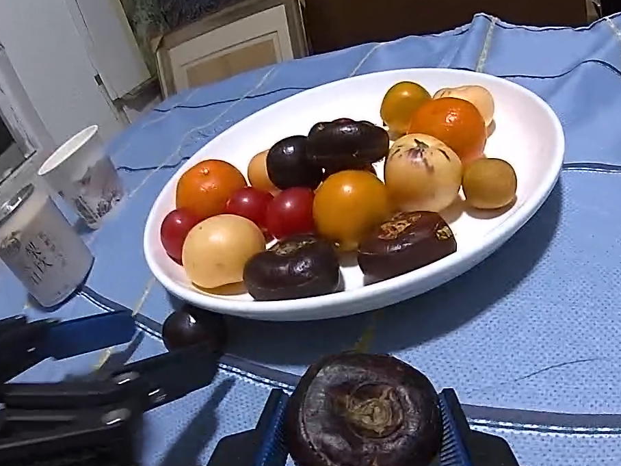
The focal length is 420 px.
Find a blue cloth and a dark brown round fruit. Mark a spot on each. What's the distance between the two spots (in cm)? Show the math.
Blue cloth: pixel (584, 345), depth: about 15.1 cm
Dark brown round fruit: pixel (363, 419), depth: about 10.6 cm
Difference across the image: about 8.9 cm
Depth difference = 15.1 - 10.6 = 4.5 cm
Total distance = sqrt(difference across the image^2 + depth difference^2) = sqrt(8.9^2 + 4.5^2) = 10.0 cm
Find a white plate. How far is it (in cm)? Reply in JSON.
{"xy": [526, 137], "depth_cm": 22.2}
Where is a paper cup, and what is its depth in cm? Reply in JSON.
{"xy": [78, 172], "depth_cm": 30.2}
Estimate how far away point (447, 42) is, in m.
0.441
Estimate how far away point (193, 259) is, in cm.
19.4
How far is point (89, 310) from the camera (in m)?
0.259
